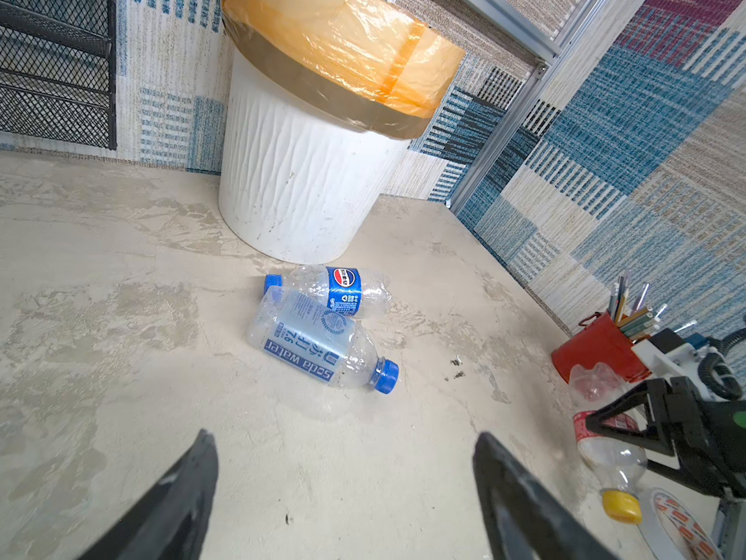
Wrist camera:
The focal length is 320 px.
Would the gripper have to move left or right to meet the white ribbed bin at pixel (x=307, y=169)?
Left.

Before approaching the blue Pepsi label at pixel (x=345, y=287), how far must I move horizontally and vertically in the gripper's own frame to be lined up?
0.4 cm right, 10.9 cm down.

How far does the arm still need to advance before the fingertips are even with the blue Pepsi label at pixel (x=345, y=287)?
26.9 cm.

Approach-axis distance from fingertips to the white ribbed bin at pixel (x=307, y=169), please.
30.6 cm.

